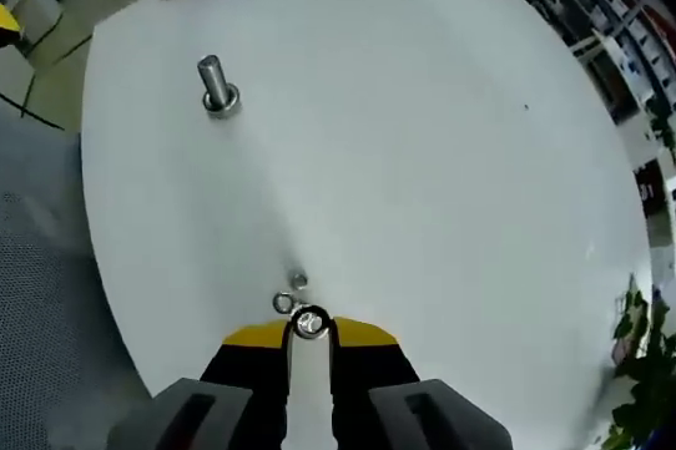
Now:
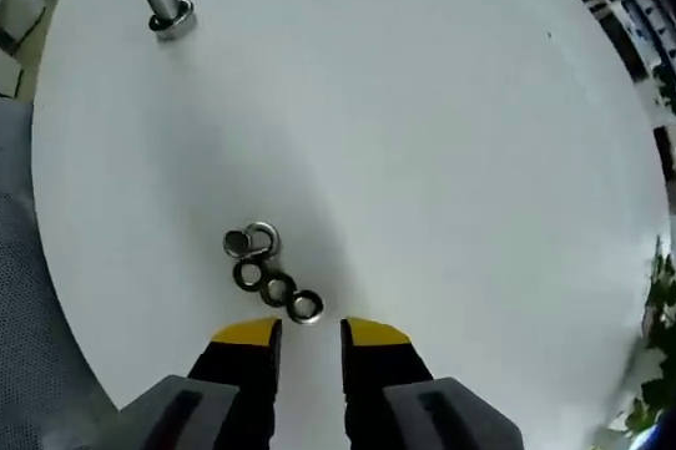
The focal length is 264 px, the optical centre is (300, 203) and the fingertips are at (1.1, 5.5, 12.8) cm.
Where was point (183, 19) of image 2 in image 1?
[233, 104]
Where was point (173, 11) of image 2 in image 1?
[225, 98]
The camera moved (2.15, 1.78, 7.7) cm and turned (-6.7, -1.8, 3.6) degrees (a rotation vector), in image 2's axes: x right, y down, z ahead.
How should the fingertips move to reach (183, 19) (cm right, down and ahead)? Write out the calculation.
In image 1: (233, 104)
Lens distortion: too large to triangulate
Depth: about 14.1 cm
Right of the camera: about -8.4 cm
Down from the camera: about -13.2 cm
From the fingertips = (right, down, depth) - fingertips = (-8.4, -13.2, 14.1) - (1.1, 5.5, 12.8) = (-9.5, -18.7, 1.3) cm
Between the fingers? no
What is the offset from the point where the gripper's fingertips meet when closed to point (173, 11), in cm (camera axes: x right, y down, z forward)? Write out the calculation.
In image 1: (225, 98)
Lens distortion: too large to triangulate
Depth: about 13.4 cm
Right of the camera: about -9.0 cm
Down from the camera: about -13.6 cm
From the fingertips = (right, down, depth) - fingertips = (-9.0, -13.6, 13.4) - (1.1, 5.5, 12.8) = (-10.1, -19.1, 0.6) cm
Between the fingers? no
